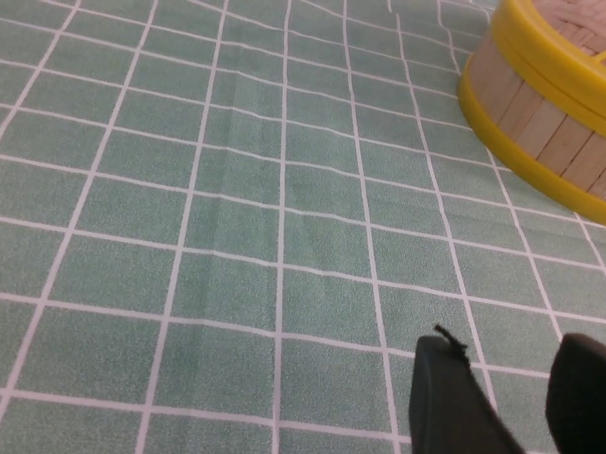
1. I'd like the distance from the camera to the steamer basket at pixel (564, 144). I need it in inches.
14.0
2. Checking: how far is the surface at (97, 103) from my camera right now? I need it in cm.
31.8
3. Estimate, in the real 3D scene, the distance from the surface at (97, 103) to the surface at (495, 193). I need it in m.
0.244
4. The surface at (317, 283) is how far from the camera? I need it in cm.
27.0
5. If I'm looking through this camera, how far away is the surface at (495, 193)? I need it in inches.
14.2
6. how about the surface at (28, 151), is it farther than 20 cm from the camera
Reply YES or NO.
YES
